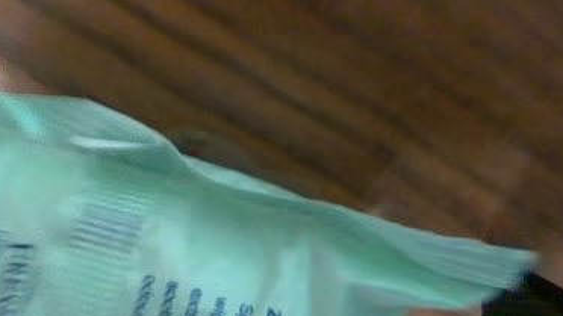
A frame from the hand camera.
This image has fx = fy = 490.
finger-to-green packet at (65,304) gap (cm): 4.0
